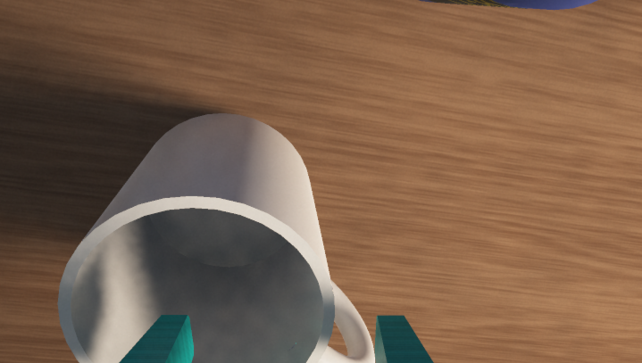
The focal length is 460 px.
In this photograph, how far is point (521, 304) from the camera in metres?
0.228

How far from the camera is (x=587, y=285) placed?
0.228m

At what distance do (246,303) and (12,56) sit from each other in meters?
0.122

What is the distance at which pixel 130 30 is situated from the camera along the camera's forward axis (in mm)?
163

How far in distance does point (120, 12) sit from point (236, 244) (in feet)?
0.323

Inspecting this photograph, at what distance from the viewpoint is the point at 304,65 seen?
0.174m

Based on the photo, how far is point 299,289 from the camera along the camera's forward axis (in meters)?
0.158

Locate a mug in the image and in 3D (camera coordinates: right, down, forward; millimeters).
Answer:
(216,268), at (-45, 38, 196)

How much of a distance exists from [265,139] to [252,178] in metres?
0.041

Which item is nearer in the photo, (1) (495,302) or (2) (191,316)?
(2) (191,316)

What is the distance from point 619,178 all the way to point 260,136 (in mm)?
160

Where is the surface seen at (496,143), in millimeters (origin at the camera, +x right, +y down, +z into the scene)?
(73, -16, 194)

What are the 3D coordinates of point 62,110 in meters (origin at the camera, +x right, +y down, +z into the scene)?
(-0.097, -0.027, 0.171)

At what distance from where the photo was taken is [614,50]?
184 mm

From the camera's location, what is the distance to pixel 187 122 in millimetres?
173

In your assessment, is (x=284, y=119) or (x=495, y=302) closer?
(x=284, y=119)

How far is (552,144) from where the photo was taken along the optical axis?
0.646 feet
